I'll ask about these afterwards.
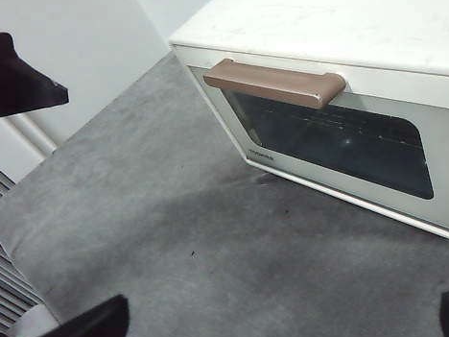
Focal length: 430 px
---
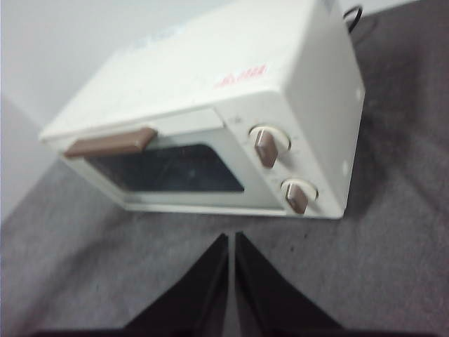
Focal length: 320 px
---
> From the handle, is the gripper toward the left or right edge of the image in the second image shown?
Right.
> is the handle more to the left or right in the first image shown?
Right.
